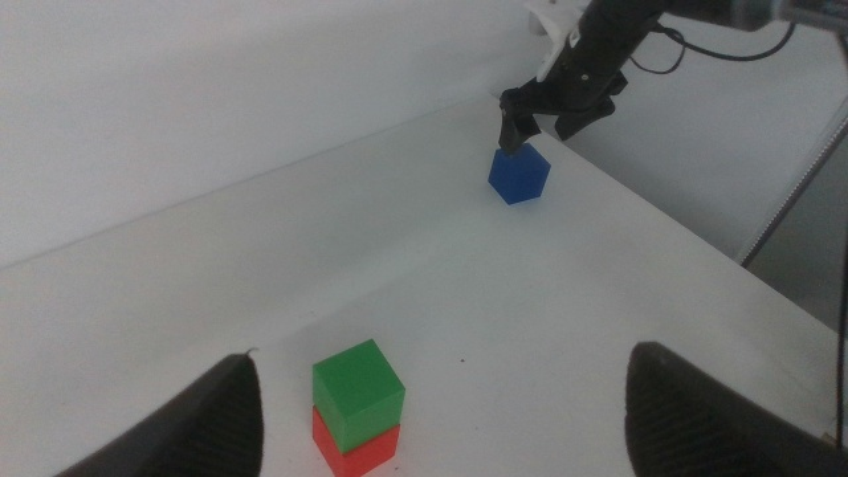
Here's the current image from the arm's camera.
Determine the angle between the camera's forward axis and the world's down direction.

Approx. 45 degrees

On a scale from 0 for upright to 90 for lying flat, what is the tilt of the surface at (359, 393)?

Approx. 88 degrees

